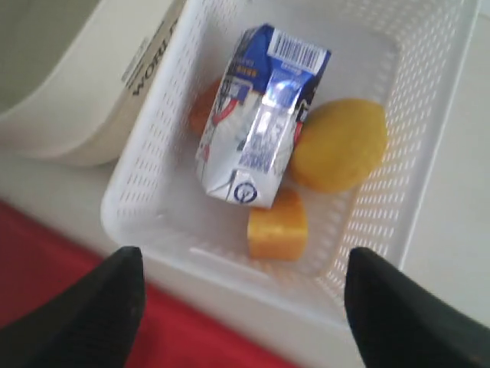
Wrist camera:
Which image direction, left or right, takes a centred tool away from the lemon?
Left.
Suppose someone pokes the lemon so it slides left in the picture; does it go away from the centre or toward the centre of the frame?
Toward the centre.
